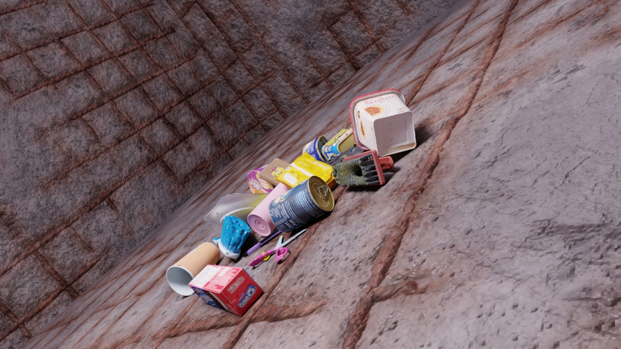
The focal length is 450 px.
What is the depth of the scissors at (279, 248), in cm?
84.3
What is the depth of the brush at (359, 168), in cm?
83.9
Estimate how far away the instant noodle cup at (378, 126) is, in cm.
87.1
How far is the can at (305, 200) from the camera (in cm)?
87.0
